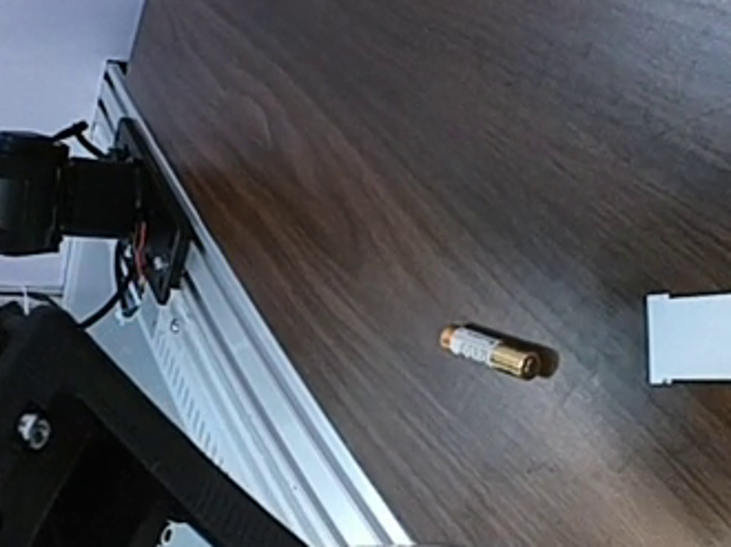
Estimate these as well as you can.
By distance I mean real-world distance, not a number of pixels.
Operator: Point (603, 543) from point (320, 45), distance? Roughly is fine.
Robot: 11 inches
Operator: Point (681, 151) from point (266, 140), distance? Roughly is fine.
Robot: 10 inches
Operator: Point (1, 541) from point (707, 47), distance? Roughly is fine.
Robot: 9 inches
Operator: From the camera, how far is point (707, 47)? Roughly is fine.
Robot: 8 inches
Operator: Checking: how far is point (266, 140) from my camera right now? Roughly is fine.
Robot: 17 inches
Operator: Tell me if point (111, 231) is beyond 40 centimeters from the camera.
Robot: Yes
